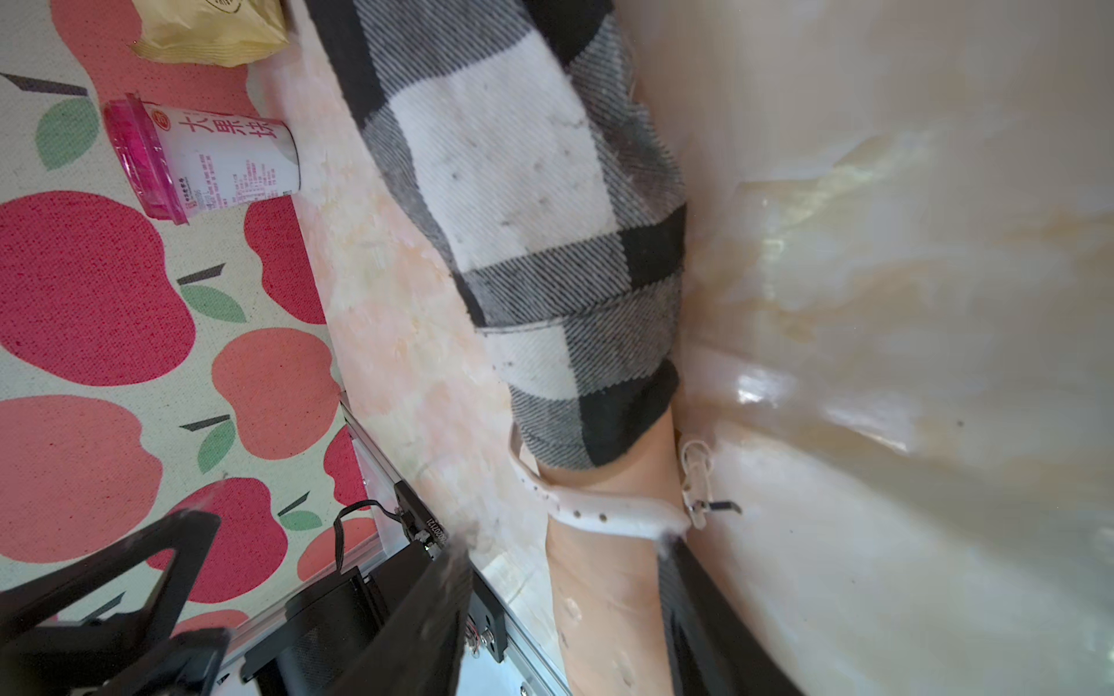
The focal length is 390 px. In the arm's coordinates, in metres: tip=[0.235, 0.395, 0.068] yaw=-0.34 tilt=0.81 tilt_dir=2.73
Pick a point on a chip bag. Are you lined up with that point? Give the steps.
Chip bag: at (214, 32)
Going straight down, the gripper lands at: (590, 535)
Gap right in the image ≈ -0.389 m
Gap up in the image ≈ 0.166 m
Image right, in the arm's axes = (cos(yaw), sin(yaw)) = (cos(-0.34), sin(-0.34)) = (0.943, -0.333)
Image up, in the arm's axes = (-sin(yaw), cos(yaw)) = (0.333, 0.943)
Move = gap right × image right + gap up × image up = -0.389 × (0.943, -0.333) + 0.166 × (0.333, 0.943) = (-0.312, 0.286) m
Target = tip + move = (0.235, 0.395) + (-0.312, 0.286) = (-0.077, 0.681) m
Length of the move = √((-0.312)² + 0.286²) = 0.423 m
Lined up (within 0.02 m)? 0.423 ≥ 0.02, so no
